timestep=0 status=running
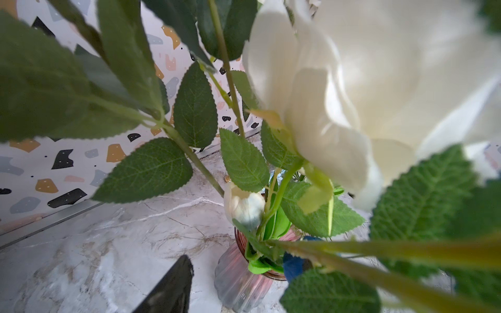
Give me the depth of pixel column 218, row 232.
Roughly 409 millimeters from the viewpoint.
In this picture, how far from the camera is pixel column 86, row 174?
Somewhere near 361 millimeters.
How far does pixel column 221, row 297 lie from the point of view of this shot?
319 millimeters, roughly.
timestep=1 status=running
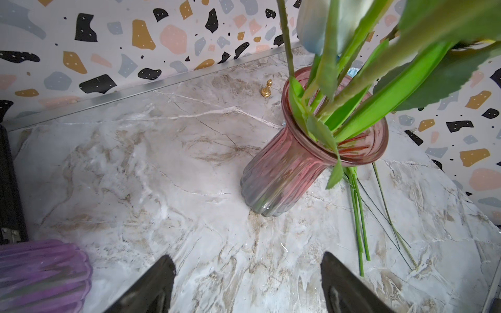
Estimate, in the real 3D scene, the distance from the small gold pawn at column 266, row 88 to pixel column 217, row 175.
Straight line: 243 millimeters.
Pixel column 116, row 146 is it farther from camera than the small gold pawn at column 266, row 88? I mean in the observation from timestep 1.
Nope
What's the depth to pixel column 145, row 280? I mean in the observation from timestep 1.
Roughly 74 millimeters.
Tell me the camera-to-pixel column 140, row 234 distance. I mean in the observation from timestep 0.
It's roughly 365 millimeters from the lens.
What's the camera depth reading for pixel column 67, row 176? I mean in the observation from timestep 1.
Roughly 278 millimeters from the viewpoint.
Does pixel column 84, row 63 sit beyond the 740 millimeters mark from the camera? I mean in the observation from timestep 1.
Nope
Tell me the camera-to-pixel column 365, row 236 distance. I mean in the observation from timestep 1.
I'd estimate 341 millimeters.
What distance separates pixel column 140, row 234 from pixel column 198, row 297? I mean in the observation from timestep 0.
Just about 167 millimeters.
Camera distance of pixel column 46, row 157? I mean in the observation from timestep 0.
295 millimeters from the camera.
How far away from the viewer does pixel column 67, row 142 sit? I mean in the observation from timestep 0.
Depth: 307 millimeters.
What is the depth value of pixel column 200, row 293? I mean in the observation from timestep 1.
That's 254 millimeters.
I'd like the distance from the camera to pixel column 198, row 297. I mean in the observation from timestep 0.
Around 321 millimeters.
